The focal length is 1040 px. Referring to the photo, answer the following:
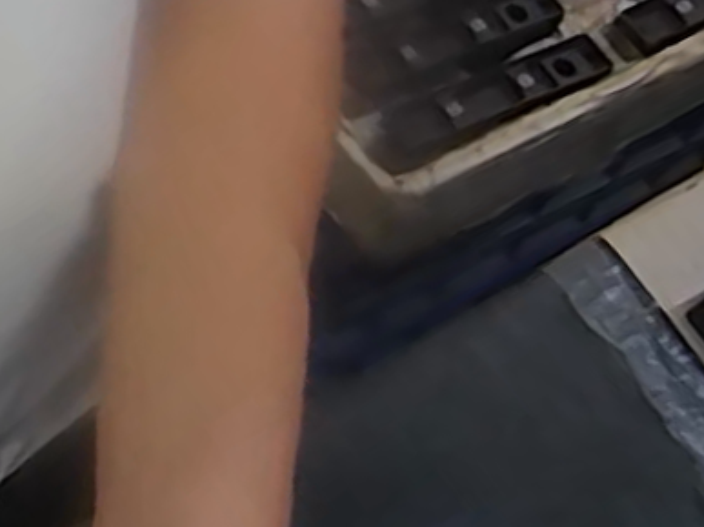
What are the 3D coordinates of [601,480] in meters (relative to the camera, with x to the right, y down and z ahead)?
(0.083, 0.073, 0.360)

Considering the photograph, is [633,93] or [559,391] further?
[633,93]

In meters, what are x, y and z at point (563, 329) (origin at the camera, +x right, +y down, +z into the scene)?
(0.075, 0.024, 0.384)

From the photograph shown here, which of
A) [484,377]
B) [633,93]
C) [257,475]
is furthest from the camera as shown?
[633,93]

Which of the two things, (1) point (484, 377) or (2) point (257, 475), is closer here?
(2) point (257, 475)

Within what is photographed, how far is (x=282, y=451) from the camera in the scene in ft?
0.862

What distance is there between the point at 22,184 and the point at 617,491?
220mm

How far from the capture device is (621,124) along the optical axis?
2.122 feet

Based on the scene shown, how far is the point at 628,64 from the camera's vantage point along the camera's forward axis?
62.6cm

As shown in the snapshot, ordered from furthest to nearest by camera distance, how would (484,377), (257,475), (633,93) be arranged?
(633,93)
(484,377)
(257,475)

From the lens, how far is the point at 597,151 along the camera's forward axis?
657mm

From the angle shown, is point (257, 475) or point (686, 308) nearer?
point (257, 475)

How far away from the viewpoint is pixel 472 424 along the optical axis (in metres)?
0.360

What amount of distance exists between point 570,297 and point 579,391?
0.036 metres

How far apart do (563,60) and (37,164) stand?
1.305 feet

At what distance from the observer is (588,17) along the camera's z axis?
64.3 cm

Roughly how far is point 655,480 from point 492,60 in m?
0.319

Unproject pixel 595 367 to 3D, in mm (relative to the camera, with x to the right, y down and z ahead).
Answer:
(86, 37, 380)

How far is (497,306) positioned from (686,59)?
1.013ft

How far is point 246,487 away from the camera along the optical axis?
24.8 centimetres

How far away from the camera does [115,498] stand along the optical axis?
0.877ft

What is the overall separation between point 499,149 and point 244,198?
29.6cm

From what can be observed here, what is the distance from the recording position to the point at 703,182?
0.424 metres
